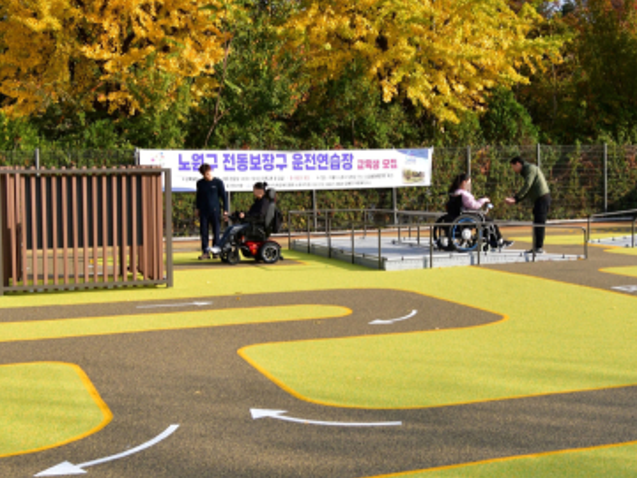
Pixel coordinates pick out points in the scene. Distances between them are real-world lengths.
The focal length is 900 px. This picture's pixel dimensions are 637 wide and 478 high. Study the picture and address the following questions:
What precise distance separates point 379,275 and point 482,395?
8.09 metres

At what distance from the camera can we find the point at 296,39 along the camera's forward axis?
986 inches

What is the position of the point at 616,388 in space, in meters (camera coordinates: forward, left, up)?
(7.47, -2.48, -1.24)

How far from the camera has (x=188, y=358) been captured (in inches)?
349

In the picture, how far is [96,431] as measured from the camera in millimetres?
6547

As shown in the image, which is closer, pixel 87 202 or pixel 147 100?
pixel 87 202

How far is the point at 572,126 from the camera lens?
1219 inches

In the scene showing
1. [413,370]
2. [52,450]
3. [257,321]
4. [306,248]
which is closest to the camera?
[52,450]

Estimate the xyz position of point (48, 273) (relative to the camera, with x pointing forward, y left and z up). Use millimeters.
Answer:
(13601, 3995, -506)

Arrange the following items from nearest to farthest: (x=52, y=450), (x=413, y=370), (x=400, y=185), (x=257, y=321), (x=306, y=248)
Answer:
(x=52, y=450) → (x=413, y=370) → (x=257, y=321) → (x=306, y=248) → (x=400, y=185)

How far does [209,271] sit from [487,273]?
4.85 metres

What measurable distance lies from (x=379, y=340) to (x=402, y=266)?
6421 mm

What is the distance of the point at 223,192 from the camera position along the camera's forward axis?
58.0 feet

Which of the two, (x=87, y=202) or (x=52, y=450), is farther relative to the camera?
(x=87, y=202)

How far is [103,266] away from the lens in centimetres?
1383

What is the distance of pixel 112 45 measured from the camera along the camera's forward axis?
2375 cm

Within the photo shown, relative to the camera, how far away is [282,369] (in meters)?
8.40

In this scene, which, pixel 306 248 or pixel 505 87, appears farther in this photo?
pixel 505 87

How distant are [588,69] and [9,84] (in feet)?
62.4

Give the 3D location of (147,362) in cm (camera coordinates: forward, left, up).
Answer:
(875, 163, -117)

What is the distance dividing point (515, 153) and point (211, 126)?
9.23 meters

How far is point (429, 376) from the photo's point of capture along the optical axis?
806cm

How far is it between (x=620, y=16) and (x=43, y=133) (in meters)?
19.1
